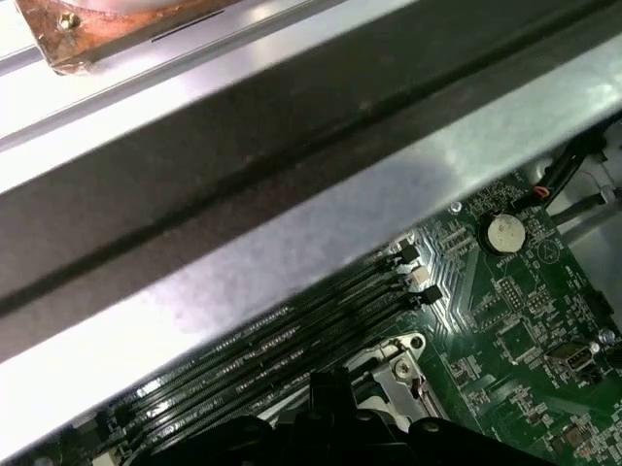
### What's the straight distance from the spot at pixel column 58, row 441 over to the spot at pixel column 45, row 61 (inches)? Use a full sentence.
The spot at pixel column 45, row 61 lies at a distance from the spot at pixel column 58, row 441 of about 7.4 inches.

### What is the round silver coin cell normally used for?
Keeping the clock and settings powered

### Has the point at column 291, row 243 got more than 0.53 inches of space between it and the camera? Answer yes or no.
Yes.

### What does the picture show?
A close view into a computer, with a green circuit board and black memory slots partly hidden by a wide metal bar, and a dark gripper at the bottom edge.

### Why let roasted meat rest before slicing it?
Resting helps the meat hold on to its juices when it is cut.

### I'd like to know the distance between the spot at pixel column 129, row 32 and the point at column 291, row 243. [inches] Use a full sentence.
The distance from the spot at pixel column 129, row 32 to the point at column 291, row 243 is 8.6 inches.

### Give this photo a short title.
Inside an open computer

